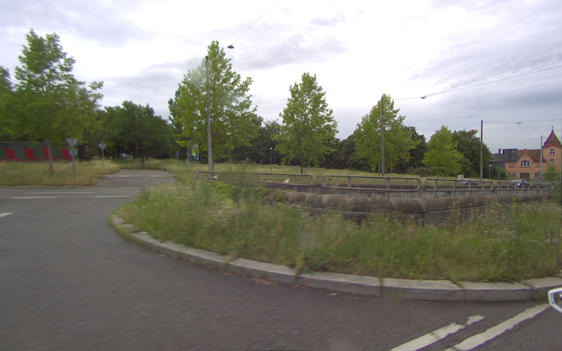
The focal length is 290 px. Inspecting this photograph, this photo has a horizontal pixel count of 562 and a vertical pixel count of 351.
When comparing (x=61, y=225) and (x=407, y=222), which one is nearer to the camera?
(x=407, y=222)

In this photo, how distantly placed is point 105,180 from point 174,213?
76.4ft

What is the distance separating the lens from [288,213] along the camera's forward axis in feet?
18.7

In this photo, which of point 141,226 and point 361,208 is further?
point 141,226

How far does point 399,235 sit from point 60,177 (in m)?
26.0

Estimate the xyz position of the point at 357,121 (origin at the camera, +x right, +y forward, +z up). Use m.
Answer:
(11.95, 46.37, 8.74)

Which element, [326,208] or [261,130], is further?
[261,130]

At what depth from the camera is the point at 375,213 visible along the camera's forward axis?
5138 mm

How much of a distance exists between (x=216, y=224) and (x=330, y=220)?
6.62ft

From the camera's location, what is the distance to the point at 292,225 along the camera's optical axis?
207 inches

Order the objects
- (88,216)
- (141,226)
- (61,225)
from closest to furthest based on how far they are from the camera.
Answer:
(141,226) → (61,225) → (88,216)

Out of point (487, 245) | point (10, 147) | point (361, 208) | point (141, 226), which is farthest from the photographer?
point (10, 147)

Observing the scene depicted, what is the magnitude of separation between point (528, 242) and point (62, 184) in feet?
86.7

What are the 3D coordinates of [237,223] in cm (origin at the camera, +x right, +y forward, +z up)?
(-85, 535, -81)

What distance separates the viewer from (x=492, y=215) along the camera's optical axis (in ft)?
20.1

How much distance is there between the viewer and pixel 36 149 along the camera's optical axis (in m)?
34.3

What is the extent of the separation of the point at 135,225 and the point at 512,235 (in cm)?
719

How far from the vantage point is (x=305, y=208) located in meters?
6.02

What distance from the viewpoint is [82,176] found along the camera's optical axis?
2437 centimetres

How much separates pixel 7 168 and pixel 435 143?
58974mm

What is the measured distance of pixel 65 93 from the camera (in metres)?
23.3

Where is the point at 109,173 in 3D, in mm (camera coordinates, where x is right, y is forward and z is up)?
(-17994, 29854, 367)

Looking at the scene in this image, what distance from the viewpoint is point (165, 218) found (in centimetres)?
574
